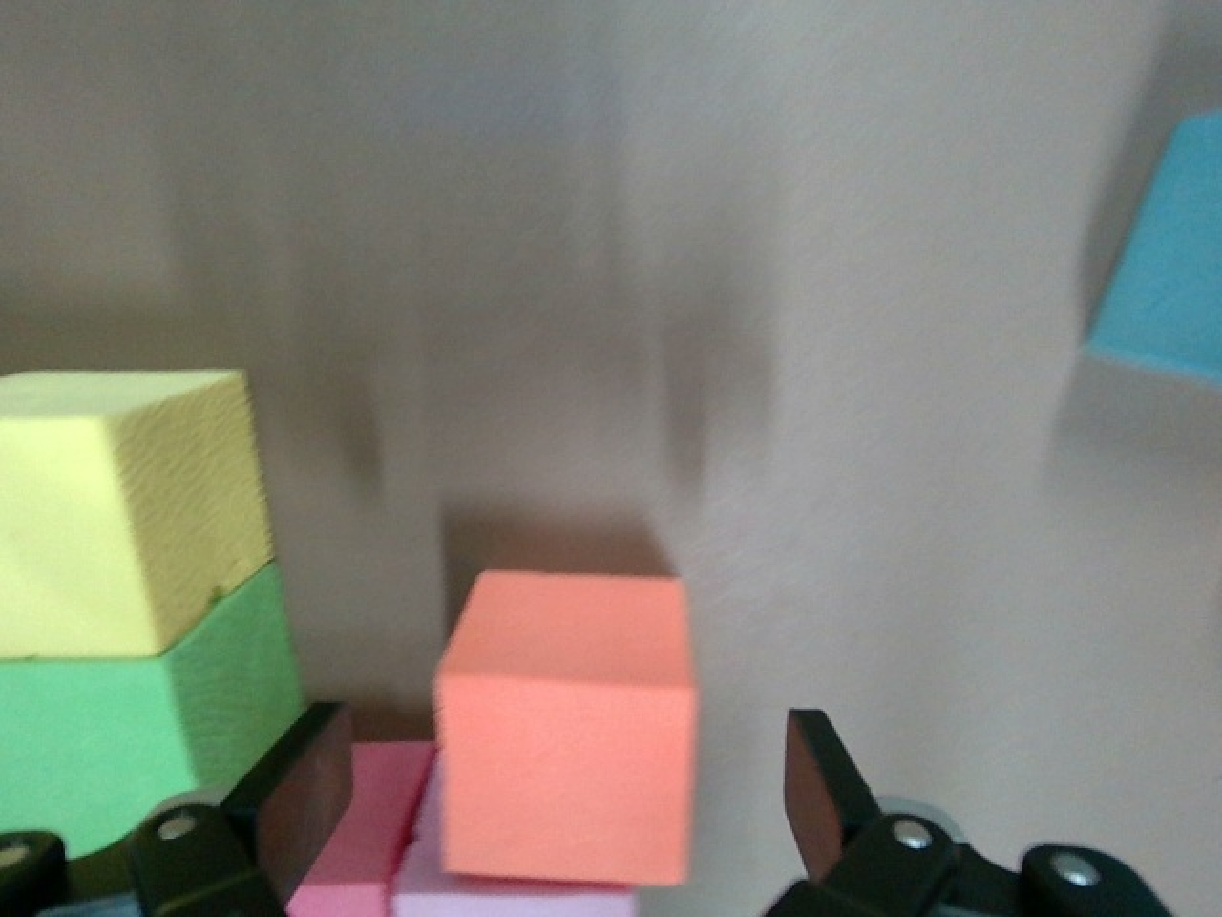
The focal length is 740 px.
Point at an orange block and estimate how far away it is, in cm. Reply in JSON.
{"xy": [566, 682], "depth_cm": 16.4}
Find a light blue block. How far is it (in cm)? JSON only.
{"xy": [1159, 314], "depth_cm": 18.2}
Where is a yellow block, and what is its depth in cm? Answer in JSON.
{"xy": [134, 511], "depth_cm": 16.4}
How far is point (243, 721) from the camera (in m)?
0.205
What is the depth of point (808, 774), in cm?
13.4
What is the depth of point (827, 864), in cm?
11.4
